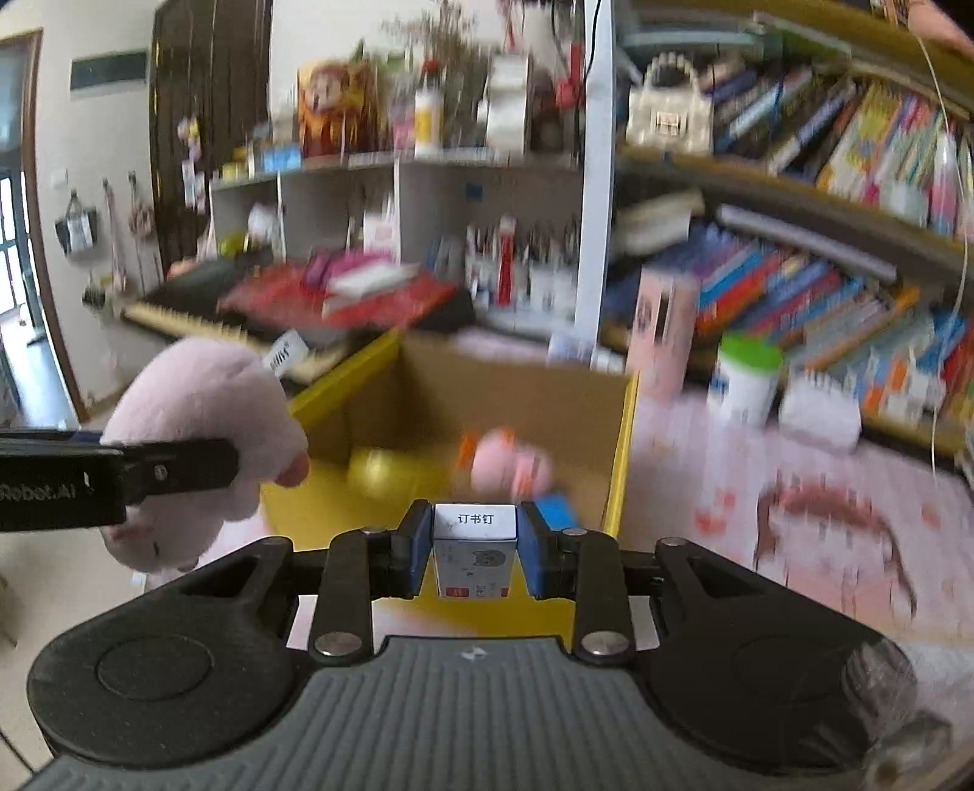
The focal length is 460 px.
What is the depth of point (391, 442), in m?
0.470
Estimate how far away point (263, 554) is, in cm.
7.8
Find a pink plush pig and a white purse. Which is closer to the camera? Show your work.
Pink plush pig: at (505, 468), depth ~ 38.5 cm
White purse: at (671, 119), depth ~ 47.3 cm
Comparison: 38.5 < 47.3
Answer: pink plush pig
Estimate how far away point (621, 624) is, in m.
0.060
